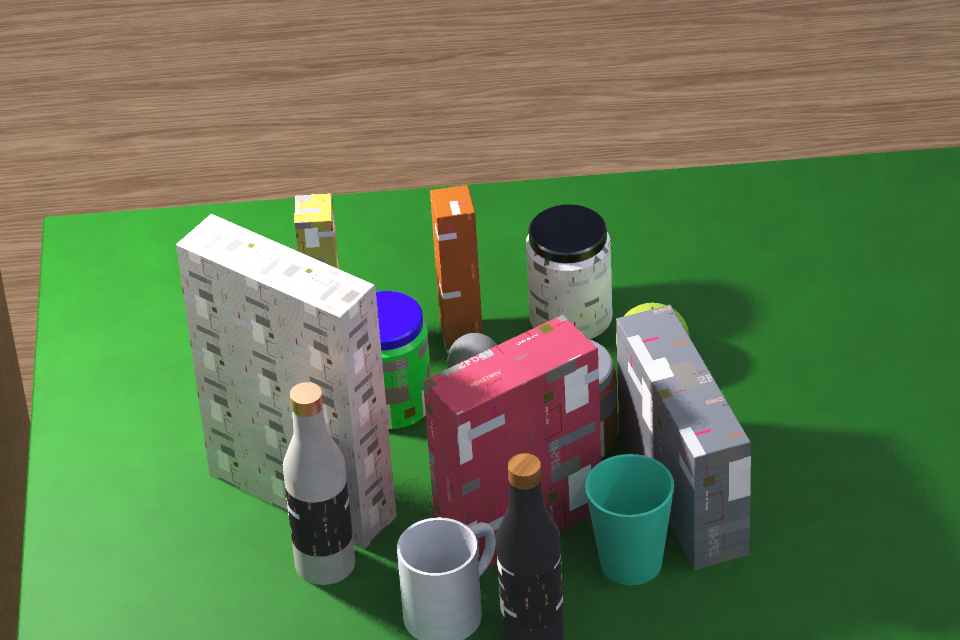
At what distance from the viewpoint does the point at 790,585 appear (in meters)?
3.073

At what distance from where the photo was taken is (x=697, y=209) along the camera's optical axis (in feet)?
11.497

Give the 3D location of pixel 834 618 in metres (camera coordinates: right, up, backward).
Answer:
(0.342, -0.288, -3.037)

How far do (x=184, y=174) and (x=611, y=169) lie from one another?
643 millimetres

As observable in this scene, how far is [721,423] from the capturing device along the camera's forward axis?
3.023m

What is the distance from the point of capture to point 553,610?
2.984 metres

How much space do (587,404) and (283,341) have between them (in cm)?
30.2

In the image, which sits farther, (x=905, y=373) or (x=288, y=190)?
(x=288, y=190)

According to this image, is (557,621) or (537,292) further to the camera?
(537,292)

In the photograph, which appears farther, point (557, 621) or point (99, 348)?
point (99, 348)

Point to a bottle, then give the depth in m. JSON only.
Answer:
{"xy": [317, 493], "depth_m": 3.019}

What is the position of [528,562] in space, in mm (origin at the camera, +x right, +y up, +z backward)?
(45, -226, -2928)

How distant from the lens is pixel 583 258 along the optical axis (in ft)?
10.730

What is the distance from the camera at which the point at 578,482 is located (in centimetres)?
311.2

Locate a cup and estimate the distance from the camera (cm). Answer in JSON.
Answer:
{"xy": [630, 515], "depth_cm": 300.3}

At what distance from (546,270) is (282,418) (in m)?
0.360

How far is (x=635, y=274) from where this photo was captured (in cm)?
342.7

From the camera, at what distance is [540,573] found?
9.649 feet

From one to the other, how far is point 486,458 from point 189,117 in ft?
6.372
